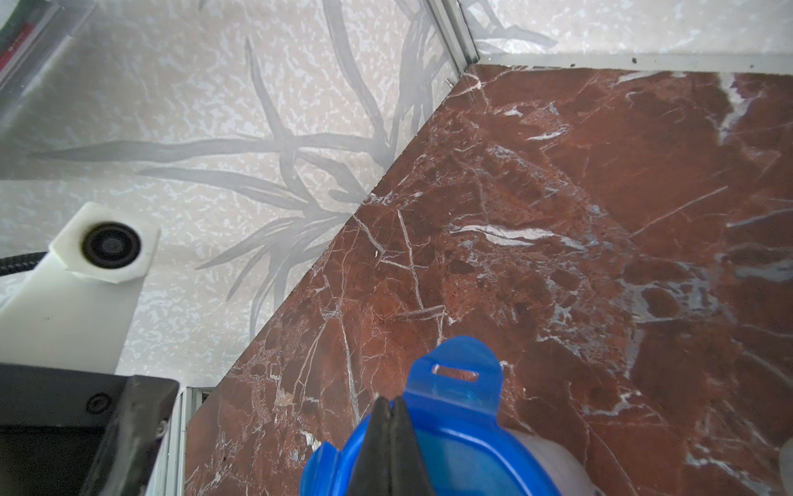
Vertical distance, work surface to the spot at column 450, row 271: 0.000 m.
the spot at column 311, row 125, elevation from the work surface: 0.105 m.
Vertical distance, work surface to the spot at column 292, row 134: 0.117 m.
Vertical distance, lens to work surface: 0.242 m.
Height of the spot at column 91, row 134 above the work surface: 0.276 m.
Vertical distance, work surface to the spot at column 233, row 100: 0.194 m.
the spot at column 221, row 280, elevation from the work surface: 0.068 m.
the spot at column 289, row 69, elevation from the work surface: 0.168 m.
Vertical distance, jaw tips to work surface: 0.154 m.
